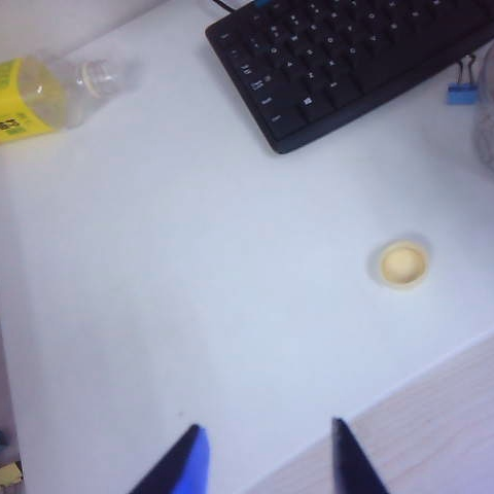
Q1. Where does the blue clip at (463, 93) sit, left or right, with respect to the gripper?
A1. Pretty sure it's right.

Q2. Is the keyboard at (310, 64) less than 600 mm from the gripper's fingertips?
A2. Yes

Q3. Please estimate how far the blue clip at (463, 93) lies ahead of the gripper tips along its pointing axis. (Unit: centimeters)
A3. 30.7 cm in the pointing direction.

